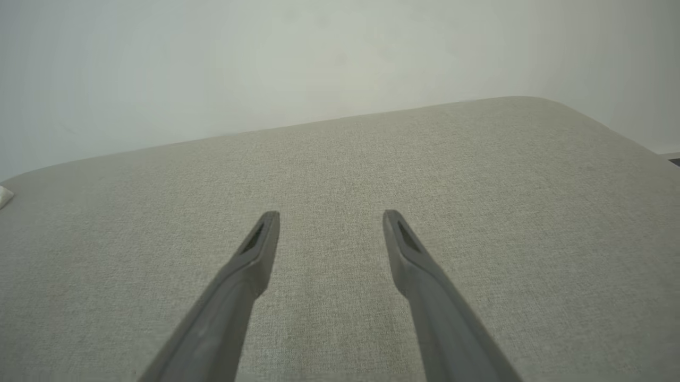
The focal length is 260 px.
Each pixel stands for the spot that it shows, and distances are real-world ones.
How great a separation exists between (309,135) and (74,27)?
50.6 cm

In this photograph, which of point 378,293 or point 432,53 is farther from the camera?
point 432,53

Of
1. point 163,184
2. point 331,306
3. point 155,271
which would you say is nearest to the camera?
point 331,306

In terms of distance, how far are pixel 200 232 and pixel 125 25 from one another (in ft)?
1.592

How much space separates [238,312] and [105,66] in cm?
67.0

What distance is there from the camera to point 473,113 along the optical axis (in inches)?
14.80

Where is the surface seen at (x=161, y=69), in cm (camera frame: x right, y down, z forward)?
(-35.2, -23.8, 50.4)

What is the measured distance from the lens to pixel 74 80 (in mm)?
508

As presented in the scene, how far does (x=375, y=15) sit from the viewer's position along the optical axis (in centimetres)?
46.6

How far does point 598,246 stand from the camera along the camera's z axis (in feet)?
0.608

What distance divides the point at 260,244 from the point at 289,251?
125 millimetres

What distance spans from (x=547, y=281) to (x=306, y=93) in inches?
19.86

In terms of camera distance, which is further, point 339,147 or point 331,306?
point 339,147

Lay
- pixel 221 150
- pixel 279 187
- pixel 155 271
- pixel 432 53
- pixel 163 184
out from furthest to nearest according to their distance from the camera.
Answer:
pixel 432 53 → pixel 221 150 → pixel 163 184 → pixel 279 187 → pixel 155 271

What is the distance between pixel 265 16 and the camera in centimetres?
46.0

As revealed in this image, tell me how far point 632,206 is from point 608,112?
22.72 inches

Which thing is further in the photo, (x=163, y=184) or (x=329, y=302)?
(x=163, y=184)

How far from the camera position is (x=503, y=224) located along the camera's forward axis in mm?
207

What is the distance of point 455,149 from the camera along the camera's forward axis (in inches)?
11.50

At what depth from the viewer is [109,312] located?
18.6 centimetres

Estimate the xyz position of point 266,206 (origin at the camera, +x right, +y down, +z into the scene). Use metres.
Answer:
(-0.069, 0.016, 0.248)

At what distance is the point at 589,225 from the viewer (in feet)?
0.655

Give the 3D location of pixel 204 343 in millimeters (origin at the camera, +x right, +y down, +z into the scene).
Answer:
(-30, 34, 57)
